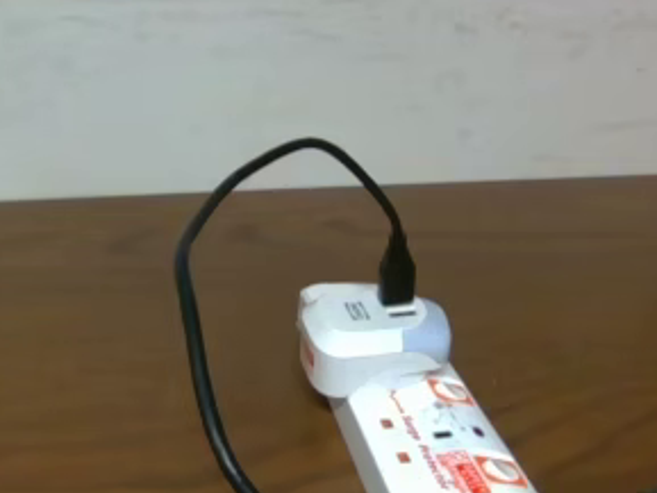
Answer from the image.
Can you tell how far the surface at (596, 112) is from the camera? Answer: roughly 26.6 inches
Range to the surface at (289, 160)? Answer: roughly 24.6 inches
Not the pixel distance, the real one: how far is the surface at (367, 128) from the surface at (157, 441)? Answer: roughly 14.2 inches
